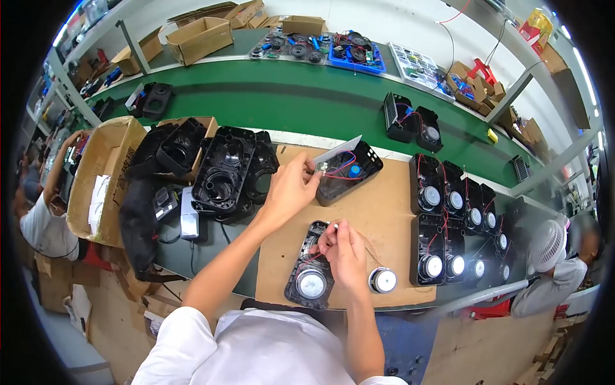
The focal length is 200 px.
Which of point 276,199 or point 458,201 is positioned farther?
point 458,201

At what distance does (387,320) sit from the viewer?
86.4 cm

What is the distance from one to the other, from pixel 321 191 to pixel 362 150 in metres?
0.152

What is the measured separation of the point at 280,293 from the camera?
0.384 meters

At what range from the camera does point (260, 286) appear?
386 mm

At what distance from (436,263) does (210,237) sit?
55.4 cm

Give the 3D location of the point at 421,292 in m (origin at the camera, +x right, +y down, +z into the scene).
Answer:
(0.277, 0.253, 0.399)

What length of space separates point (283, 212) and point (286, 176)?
0.188 feet

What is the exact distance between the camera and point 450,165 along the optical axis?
51.6 cm

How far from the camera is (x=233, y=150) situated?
403 millimetres

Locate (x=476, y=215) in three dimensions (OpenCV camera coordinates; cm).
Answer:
(50.2, 6.7, 44.5)

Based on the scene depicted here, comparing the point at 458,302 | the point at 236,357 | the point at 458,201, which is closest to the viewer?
the point at 236,357

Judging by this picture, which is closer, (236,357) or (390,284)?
(236,357)

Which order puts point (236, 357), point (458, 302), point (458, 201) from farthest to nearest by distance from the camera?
point (458, 201)
point (458, 302)
point (236, 357)

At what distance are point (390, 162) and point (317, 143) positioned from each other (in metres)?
0.217

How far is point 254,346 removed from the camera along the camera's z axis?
243 millimetres

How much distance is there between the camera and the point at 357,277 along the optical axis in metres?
0.279

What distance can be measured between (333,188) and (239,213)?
233 mm

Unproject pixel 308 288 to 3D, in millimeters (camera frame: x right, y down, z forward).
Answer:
(-11, 183, 350)

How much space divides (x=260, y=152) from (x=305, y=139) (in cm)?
13.0

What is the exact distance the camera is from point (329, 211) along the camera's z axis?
45.7 cm

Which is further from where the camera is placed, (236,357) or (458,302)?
(458,302)

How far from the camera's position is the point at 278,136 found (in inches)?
20.82
